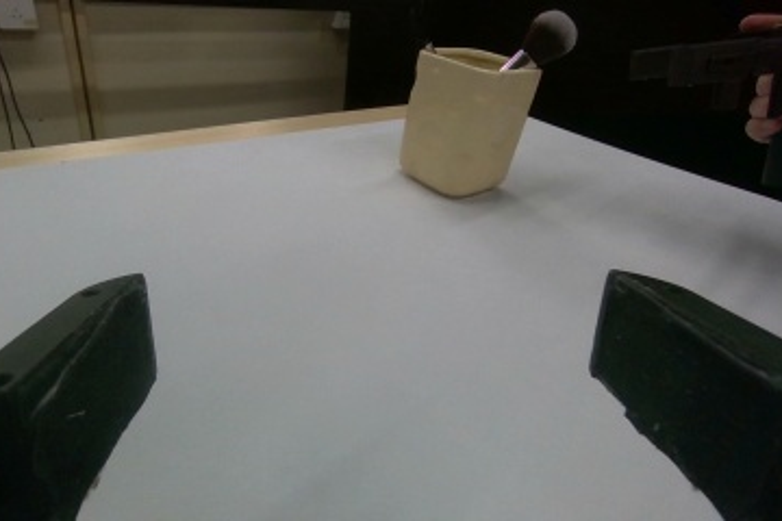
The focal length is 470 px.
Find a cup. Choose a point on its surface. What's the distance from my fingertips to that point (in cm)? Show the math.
Where the fingertips would meet: pixel (366, 292), depth ≈ 11.4 cm
Cup: pixel (470, 98), depth ≈ 36.3 cm
Forward = object depth - fingertip depth = 36.3 - 11.4 = 24.9 cm
Right of the fingertips ≈ 10.1 cm
Down from the fingertips ≈ -13.3 cm
Straight-line distance = √(forward² + right² + down²) = √(24.9² + 10.1² + (-13.3)²) = 30.0 cm
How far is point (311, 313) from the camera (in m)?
0.265
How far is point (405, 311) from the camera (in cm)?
27.5
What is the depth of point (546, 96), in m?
0.936
